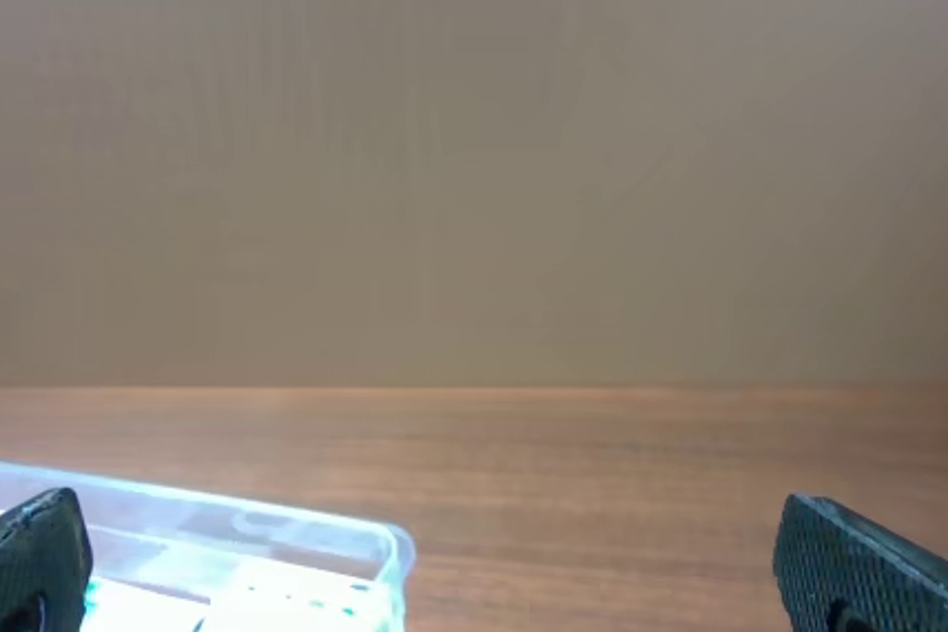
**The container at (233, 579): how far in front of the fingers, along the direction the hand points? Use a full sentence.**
The forward offset of the container at (233, 579) from the gripper's fingertips along the gripper's pointing direction is 7 inches.

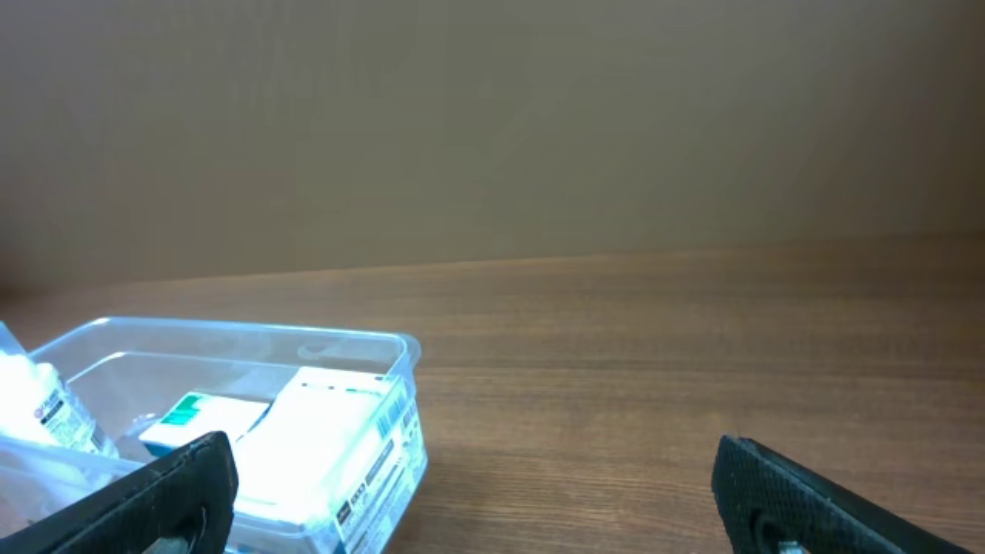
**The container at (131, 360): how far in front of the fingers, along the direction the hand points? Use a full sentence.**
The forward offset of the container at (131, 360) from the gripper's fingertips along the gripper's pointing direction is 11 inches.

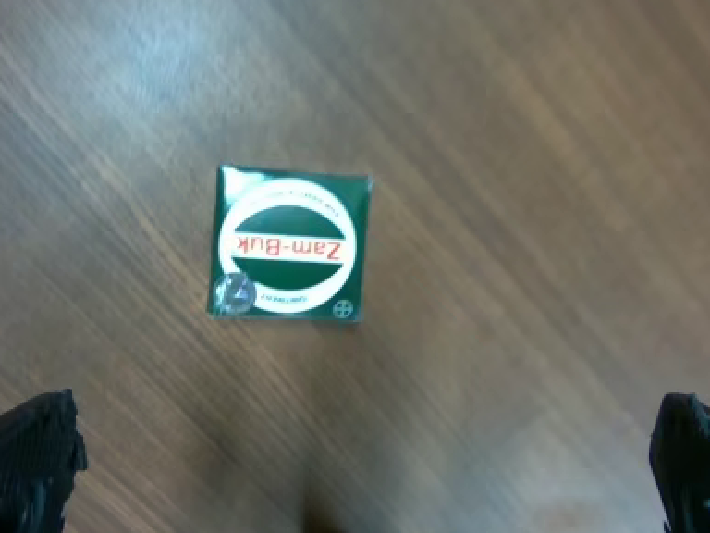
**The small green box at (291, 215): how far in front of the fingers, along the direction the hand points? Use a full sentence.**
The forward offset of the small green box at (291, 215) from the gripper's fingertips along the gripper's pointing direction is 6 inches.

